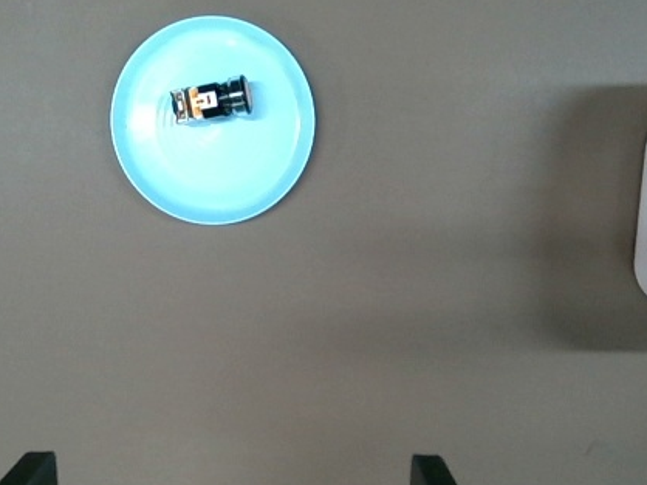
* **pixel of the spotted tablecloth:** not in view
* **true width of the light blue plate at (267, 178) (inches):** 7.3
